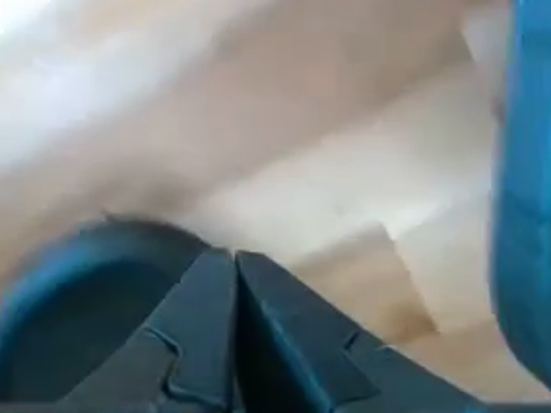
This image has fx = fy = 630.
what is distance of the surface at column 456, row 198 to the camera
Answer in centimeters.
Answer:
18.7 centimeters
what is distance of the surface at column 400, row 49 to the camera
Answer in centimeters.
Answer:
16.8 centimeters
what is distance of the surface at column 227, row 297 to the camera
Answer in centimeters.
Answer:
8.5 centimeters
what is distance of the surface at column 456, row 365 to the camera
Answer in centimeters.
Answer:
21.3 centimeters
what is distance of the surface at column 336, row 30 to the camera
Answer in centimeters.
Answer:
16.4 centimeters
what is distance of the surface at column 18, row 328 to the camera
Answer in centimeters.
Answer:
18.7 centimeters
